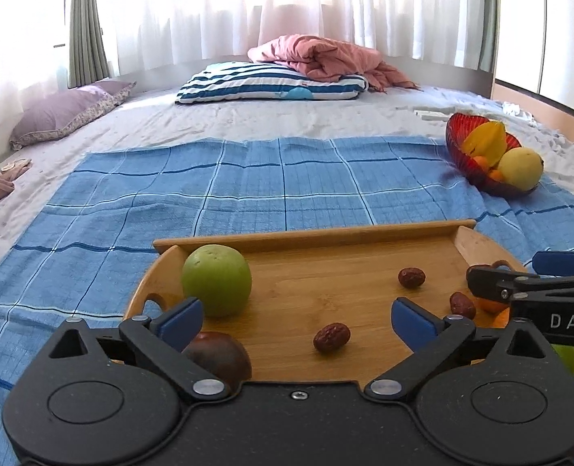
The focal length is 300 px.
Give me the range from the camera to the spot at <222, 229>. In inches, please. 13.8 inches
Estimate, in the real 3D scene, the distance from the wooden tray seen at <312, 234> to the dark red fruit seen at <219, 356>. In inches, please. 7.0 inches
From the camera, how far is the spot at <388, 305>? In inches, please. 9.9 inches
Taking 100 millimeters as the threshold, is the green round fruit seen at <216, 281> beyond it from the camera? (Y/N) Y
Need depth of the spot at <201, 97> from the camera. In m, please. 0.985 meters
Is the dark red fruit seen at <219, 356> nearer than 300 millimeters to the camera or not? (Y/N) Y
